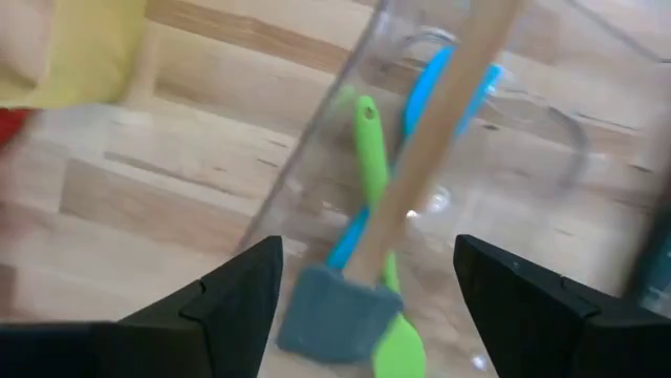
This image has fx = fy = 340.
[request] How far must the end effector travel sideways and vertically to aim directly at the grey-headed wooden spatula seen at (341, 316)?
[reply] 1.1 centimetres left, 7.8 centimetres down
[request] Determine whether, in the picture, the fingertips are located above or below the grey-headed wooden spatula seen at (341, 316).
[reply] above
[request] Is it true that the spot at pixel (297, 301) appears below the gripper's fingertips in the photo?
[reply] yes
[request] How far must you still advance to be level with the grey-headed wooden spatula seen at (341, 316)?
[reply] 5.8 centimetres
